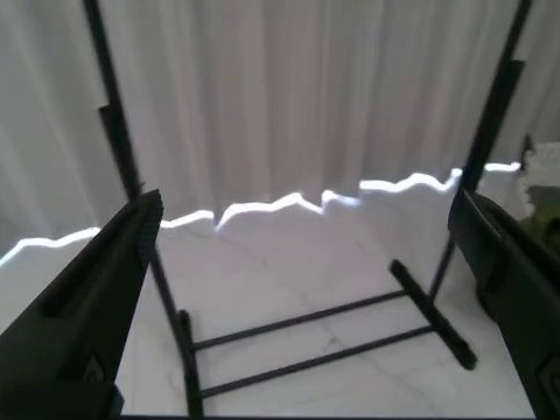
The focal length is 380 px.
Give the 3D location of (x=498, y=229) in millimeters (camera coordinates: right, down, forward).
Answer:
(103, 9, 176)

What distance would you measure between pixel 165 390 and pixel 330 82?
1100mm

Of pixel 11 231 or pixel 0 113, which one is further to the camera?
pixel 11 231

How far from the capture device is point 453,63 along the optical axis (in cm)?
139.6

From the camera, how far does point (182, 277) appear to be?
51.15 inches

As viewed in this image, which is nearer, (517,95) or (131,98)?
(131,98)

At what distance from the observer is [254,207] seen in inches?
62.64

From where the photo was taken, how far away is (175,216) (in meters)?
1.526

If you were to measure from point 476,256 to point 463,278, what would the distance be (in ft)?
3.983

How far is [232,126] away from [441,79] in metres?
0.816

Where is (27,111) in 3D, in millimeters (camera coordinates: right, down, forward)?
(-774, -303, 1136)

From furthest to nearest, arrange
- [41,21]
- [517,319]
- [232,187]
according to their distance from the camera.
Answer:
[232,187] → [41,21] → [517,319]

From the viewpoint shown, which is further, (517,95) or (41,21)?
(517,95)

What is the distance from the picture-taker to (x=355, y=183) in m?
1.588

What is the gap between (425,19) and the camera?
4.185ft

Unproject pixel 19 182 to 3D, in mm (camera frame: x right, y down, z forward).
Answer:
(-903, -95, 1284)

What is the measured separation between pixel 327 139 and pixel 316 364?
32.39 inches

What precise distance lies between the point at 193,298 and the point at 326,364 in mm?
474

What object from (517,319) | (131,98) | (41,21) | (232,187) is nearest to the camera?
(517,319)

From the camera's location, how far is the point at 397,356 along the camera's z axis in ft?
3.414

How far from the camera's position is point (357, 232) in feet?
4.830

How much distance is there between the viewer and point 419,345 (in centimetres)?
106.6

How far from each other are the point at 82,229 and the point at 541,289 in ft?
5.113
